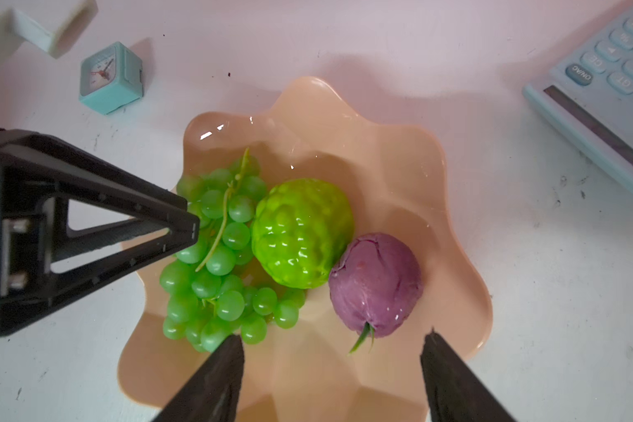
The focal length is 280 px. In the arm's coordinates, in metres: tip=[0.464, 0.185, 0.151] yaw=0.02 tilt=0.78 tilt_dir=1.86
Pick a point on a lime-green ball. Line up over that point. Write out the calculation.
Lime-green ball: at (303, 227)
Where the gripper would land: (360, 320)
Offset right in the picture ~ -0.034 m
Offset up in the picture ~ 0.051 m
Picture right, in the arm's axes = (cos(yaw), sin(yaw)) = (cos(0.02), sin(0.02)) = (1.000, 0.020)
Picture up, in the arm's axes = (-sin(yaw), cos(yaw)) = (-0.020, 1.000)
Move = offset right * picture right + offset up * picture up = -0.034 * (1.000, 0.020) + 0.051 * (-0.020, 1.000) = (-0.035, 0.050) m
Goal = tip + move = (0.464, 0.185) + (-0.035, 0.050) = (0.429, 0.235) m
Distance to move = sqrt((-0.035)**2 + 0.050**2) = 0.061 m
Lined up already (within 0.02 m)? 0.061 >= 0.02, so no
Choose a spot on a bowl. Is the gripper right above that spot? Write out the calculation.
Bowl: at (313, 392)
Where the gripper would land: (360, 320)
Offset right in the picture ~ -0.042 m
Offset up in the picture ~ -0.051 m
Picture right, in the arm's axes = (cos(yaw), sin(yaw)) = (cos(0.02), sin(0.02)) = (1.000, 0.020)
Picture up, in the arm's axes = (-sin(yaw), cos(yaw)) = (-0.020, 1.000)
Move = offset right * picture right + offset up * picture up = -0.042 * (1.000, 0.020) + (-0.051) * (-0.020, 1.000) = (-0.041, -0.052) m
Goal = tip + move = (0.464, 0.185) + (-0.041, -0.052) = (0.423, 0.133) m
Distance to move = sqrt((-0.041)**2 + (-0.052)**2) = 0.066 m
Lined up (within 0.02 m)? 0.066 >= 0.02, so no
